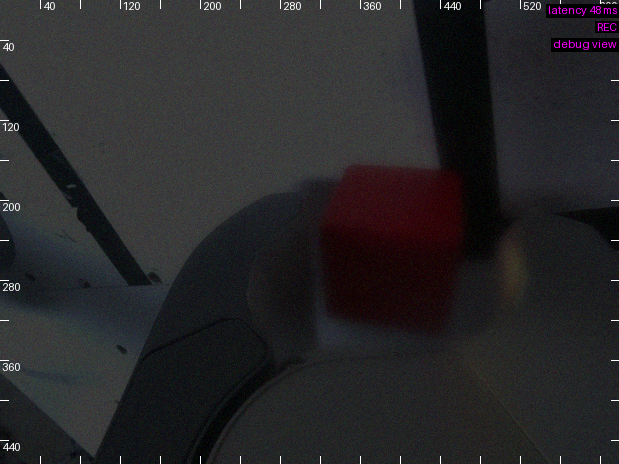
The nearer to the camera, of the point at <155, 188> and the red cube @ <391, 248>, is the red cube @ <391, 248>.
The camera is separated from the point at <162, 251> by 20.4 cm.
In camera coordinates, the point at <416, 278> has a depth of 11.3 cm.
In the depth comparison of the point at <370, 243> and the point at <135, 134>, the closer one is the point at <370, 243>.
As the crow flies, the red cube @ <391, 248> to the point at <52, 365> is 37.2 cm.
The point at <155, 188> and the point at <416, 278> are 12.8 cm apart.
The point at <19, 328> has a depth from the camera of 32.0 cm.
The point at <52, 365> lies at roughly 34.7 cm from the camera.
